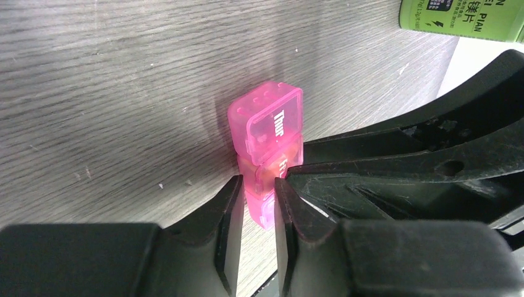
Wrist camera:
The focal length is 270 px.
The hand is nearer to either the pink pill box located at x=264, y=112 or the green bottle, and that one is the pink pill box.
